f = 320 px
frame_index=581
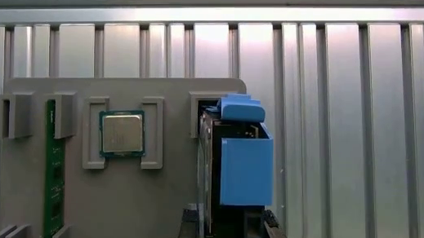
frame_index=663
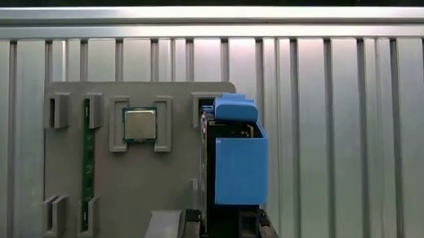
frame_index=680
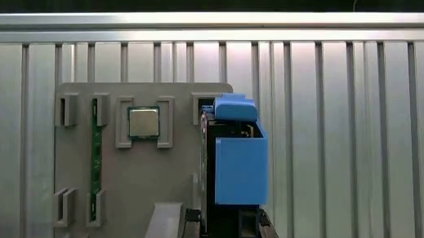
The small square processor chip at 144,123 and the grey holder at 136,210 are 10.4 cm apart.
